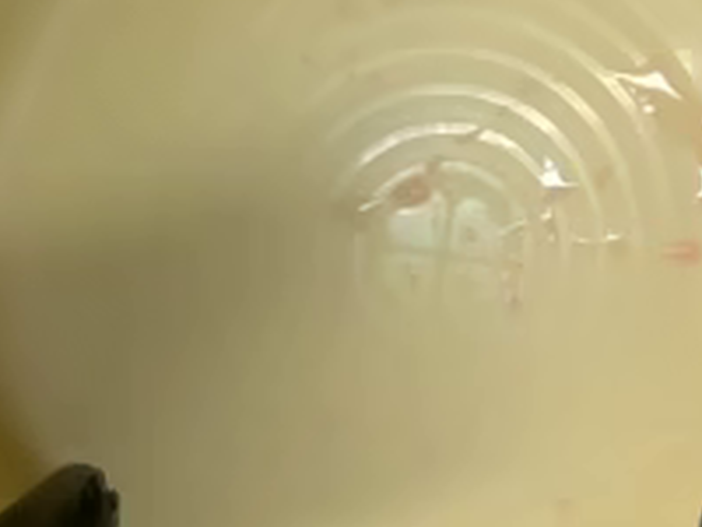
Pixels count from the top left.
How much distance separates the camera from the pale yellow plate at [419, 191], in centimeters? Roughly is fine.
21
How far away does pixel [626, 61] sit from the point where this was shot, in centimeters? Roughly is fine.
21
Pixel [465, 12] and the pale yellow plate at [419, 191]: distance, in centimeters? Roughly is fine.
3
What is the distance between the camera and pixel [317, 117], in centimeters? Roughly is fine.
21
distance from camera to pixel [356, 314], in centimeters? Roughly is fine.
22
